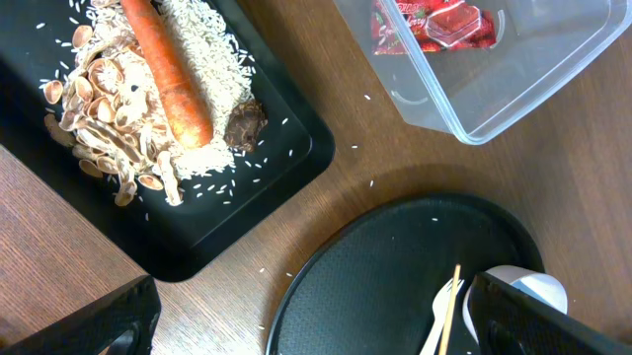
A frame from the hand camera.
The arm's lateral step to align the jaws with the carrot @ (174, 84) is 4.2 inches to the left.
To line up on the carrot @ (174, 84), the camera view shows the gripper should go up.
With respect to the gripper tips, the lateral displacement of the shallow black tray @ (286, 138) is 1.1 inches to the left.
